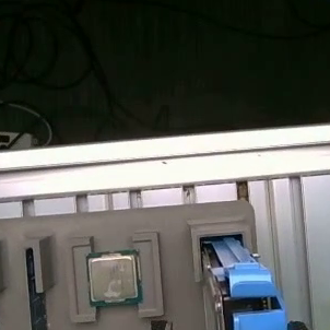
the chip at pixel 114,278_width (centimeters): 3.6
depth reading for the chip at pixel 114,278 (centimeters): 30.0
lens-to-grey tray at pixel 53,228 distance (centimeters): 31.2
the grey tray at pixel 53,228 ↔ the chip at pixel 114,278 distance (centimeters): 5.9
